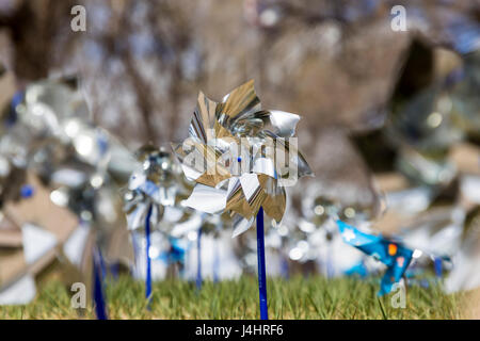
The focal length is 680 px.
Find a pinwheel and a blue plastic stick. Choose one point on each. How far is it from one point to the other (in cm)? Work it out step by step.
Pinwheel: pixel (241, 163), depth ≈ 75.4 cm
Blue plastic stick: pixel (261, 266), depth ≈ 75.1 cm
Difference in the image plane ≈ 11.6 cm
Depth difference = 75.4 − 75.1 = 0.3 cm
Distance = √(difference in the image plane² + depth difference²) = √(11.6² + 0.3²) = 11.6 cm
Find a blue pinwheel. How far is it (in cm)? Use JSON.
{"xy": [380, 254], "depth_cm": 90.1}
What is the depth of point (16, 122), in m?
1.01
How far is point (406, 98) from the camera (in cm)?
75.9
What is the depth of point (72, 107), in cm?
100.5
